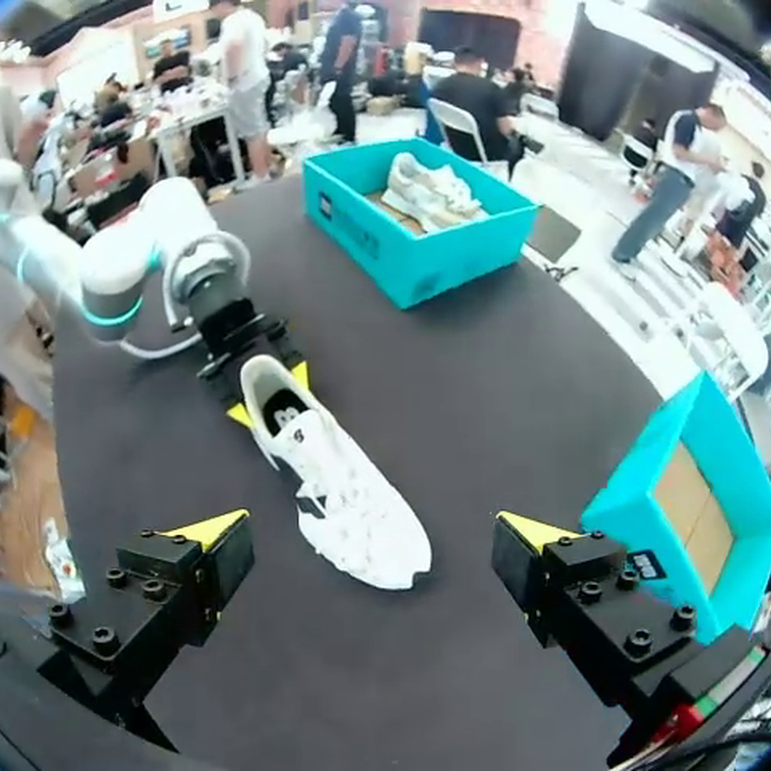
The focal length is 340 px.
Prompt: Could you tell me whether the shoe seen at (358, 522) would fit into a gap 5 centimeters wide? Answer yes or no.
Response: No.

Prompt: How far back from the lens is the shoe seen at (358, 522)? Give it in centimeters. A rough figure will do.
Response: 31 centimeters.

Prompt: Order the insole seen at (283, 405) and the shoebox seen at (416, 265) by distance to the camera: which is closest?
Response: The insole.

